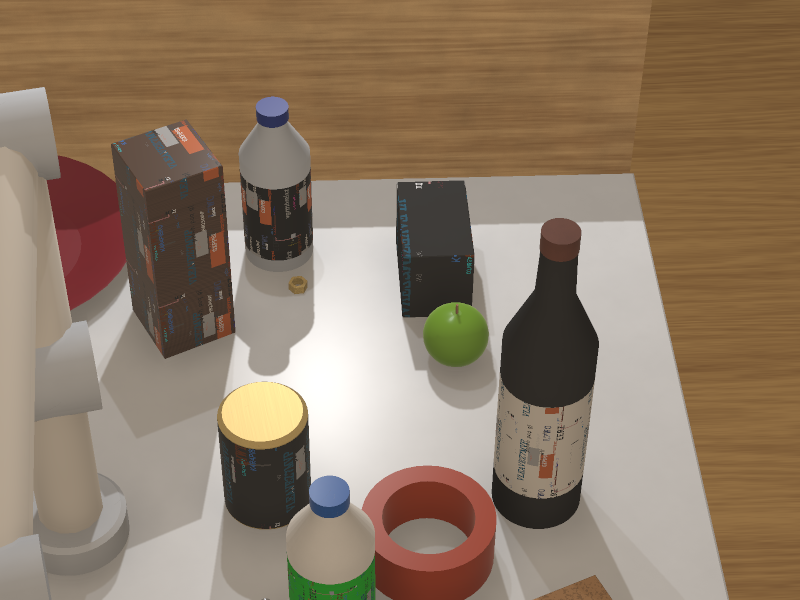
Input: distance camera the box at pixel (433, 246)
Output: About 1.62m
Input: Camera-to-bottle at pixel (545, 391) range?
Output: About 1.37m
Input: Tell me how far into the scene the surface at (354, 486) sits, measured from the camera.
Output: About 1.51m
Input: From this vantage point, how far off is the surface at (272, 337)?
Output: About 1.64m
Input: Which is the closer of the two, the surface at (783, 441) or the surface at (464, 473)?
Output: The surface at (464, 473)
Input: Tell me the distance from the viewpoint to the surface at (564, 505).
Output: About 1.47m
